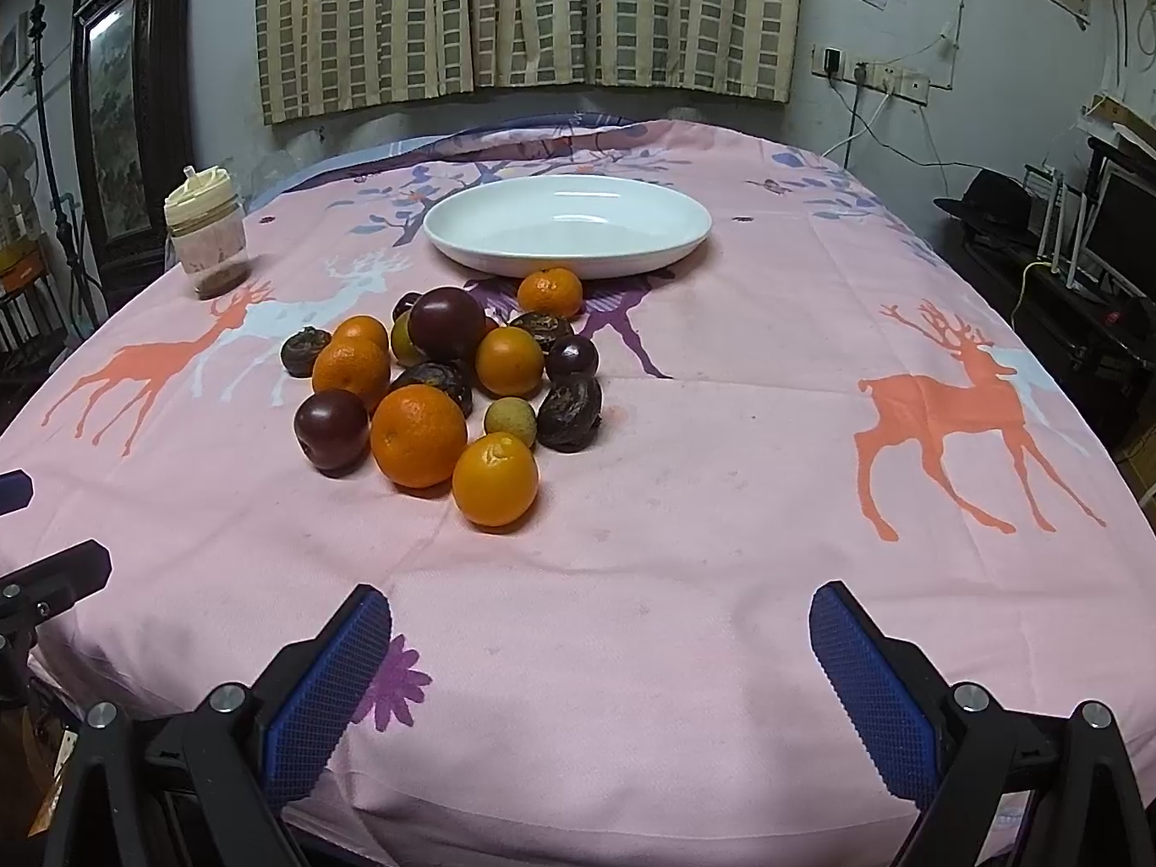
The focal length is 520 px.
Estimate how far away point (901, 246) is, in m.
0.473
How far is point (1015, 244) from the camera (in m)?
0.848
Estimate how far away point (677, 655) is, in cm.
15.9
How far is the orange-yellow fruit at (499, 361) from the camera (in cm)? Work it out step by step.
Actual span ≈ 3.7 cm
Endpoints: (474, 361), (544, 361)
Span in pixels = 544 - 474 = 70 px
Distance from the camera = focal length × actual span / span in pixels = 520 × 3.7 / 70 = 27.5 cm
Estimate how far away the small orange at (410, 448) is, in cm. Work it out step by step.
Actual span ≈ 4.5 cm
Endpoints: (395, 483), (438, 389)
Span in pixels = √((438 - 395)² + (483 - 389)²) = 103 px
Distance from the camera = focal length × actual span / span in pixels = 520 × 4.5 / 103 = 22.7 cm
